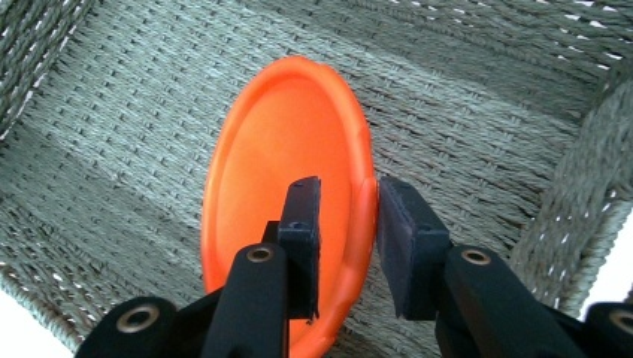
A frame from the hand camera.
(1) How far are the spot at 547,275 and the spot at 33,142 from each other, in cm?
Solution: ~36.0 cm
(2) How far into the scene is the spot at 584,18, counting from the camera, in cm?
Solution: ~15.6 cm
(3) Kindly provide the distance between the spot at 580,81 and the spot at 173,175. Measure in cm.
Solution: ~26.6 cm
(4) How much distance separates the camera from the spot at 33,142, in cm?
Solution: ~26.4 cm
(5) Say how far the spot at 42,211 is from the spot at 402,209. Measure in cm.
Solution: ~29.0 cm
(6) What's the camera's distance to the spot at 547,275, in cm?
Solution: ~13.7 cm
